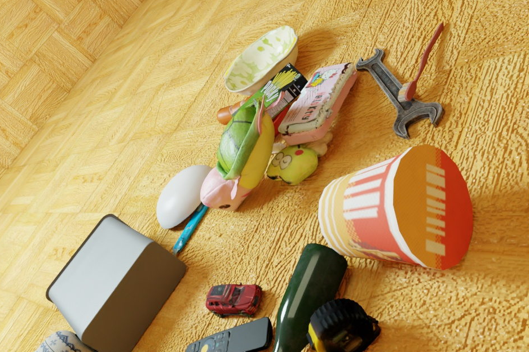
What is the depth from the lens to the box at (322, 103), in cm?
83.6
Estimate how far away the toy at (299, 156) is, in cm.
80.9
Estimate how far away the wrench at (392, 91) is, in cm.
79.5
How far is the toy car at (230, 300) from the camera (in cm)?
70.2
